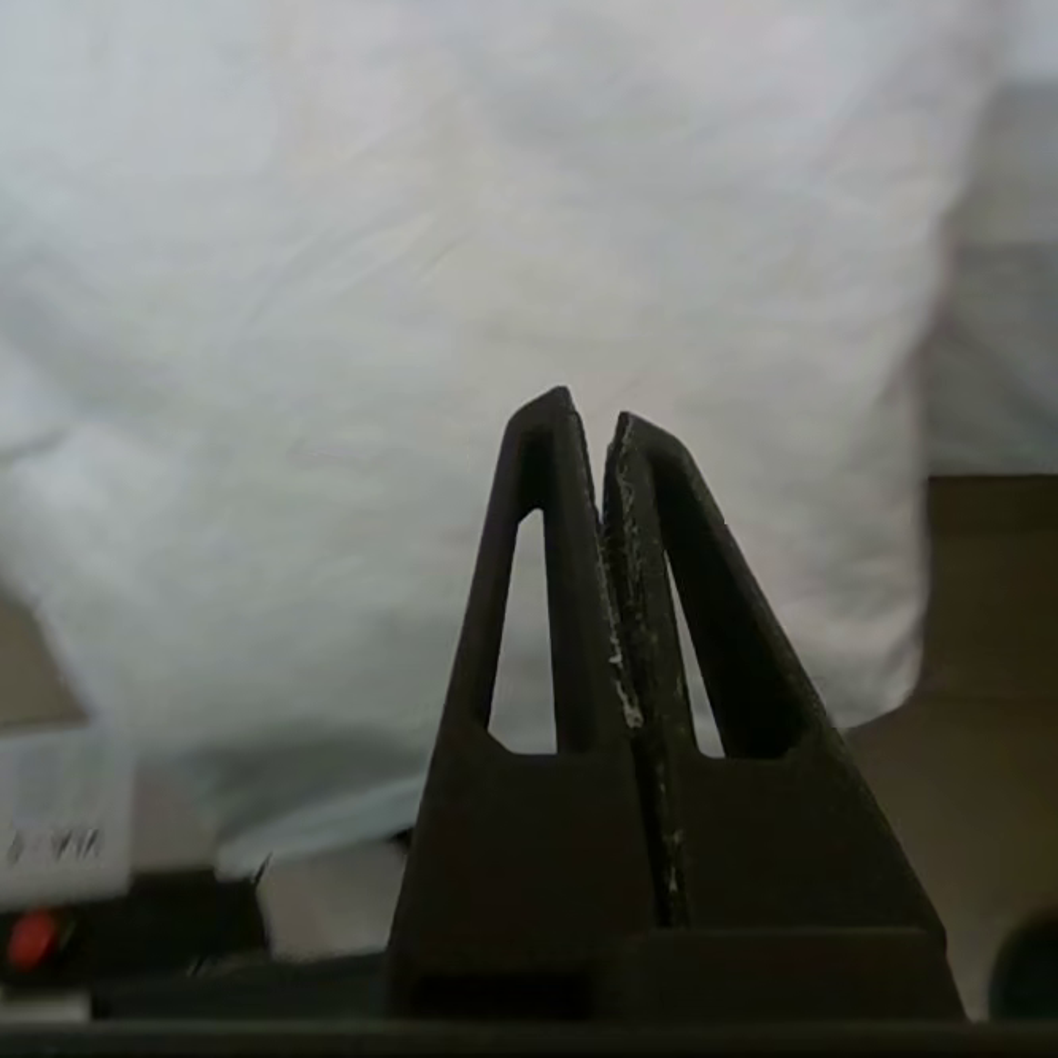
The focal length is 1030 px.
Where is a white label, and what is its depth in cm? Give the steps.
Position in the image: (51, 853)
Opposite edges: (49, 903), (53, 731)
Apparent size = √((53 - 49)² + (903 - 731)²) = 172 px
Real size ≈ 10.0 cm
Depth = focal length · real size / apparent size = 1030 · 10.0 / 172 = 59.9 cm
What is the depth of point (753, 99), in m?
0.250
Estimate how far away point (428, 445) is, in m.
0.283
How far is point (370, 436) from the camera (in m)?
0.283
